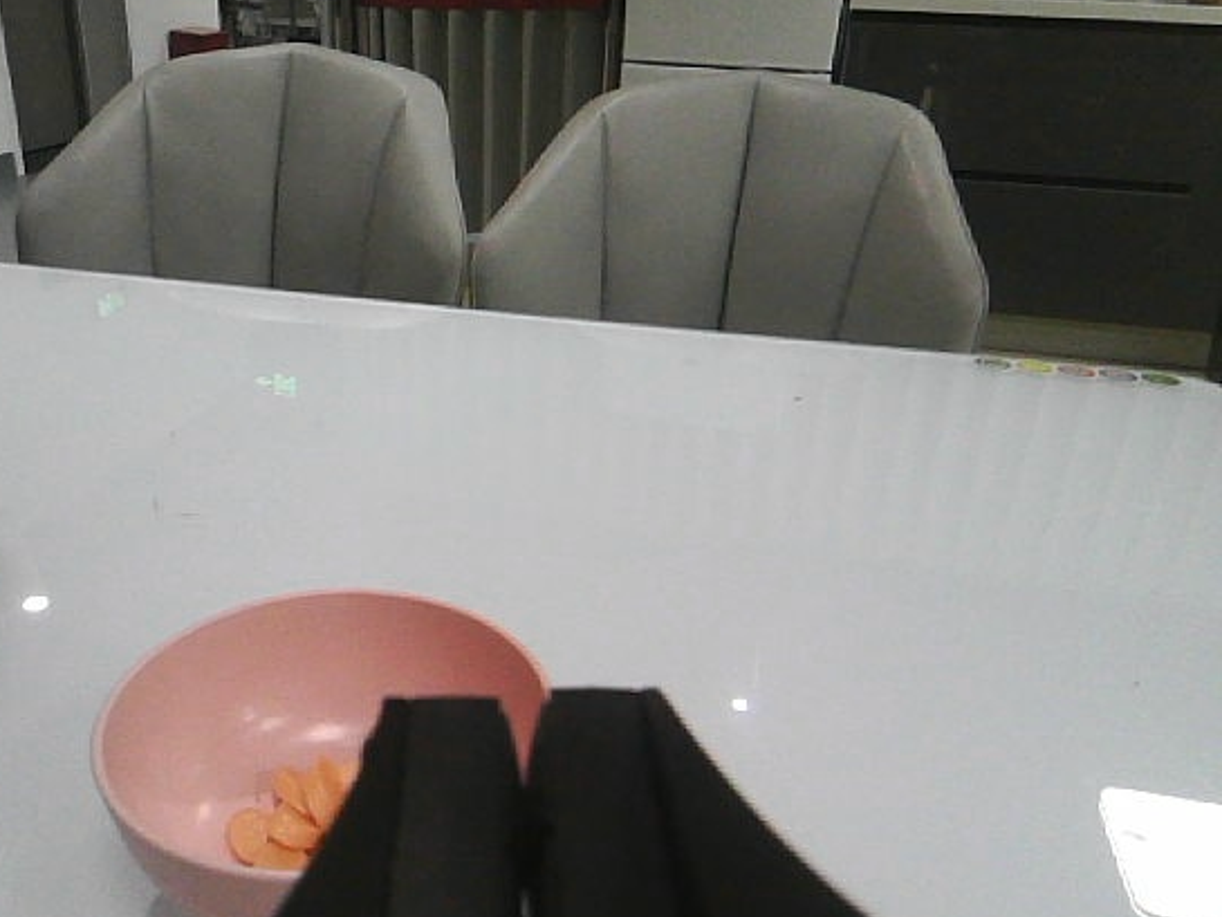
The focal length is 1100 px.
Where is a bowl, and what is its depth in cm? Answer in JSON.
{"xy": [276, 682], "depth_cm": 40.2}
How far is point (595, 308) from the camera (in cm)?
114.3
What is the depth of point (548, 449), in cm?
65.5
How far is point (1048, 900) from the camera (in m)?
0.349
